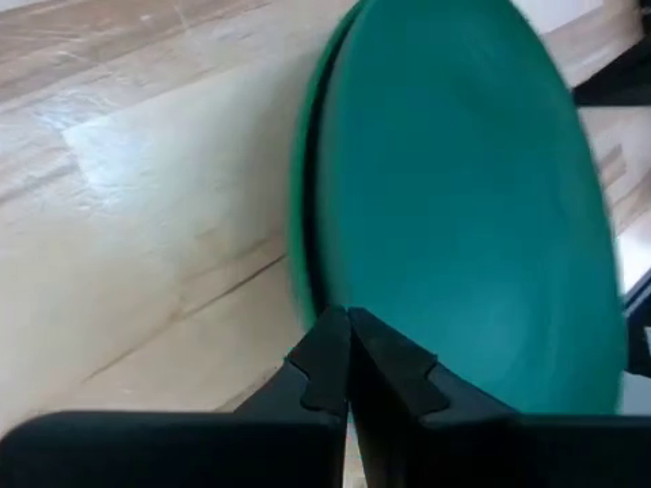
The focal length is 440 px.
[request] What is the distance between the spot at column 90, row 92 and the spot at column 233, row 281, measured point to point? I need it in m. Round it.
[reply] 0.10m
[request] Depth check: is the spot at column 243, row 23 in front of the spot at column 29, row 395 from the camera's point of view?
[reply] no
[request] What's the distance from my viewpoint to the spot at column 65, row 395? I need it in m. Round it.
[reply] 0.17m
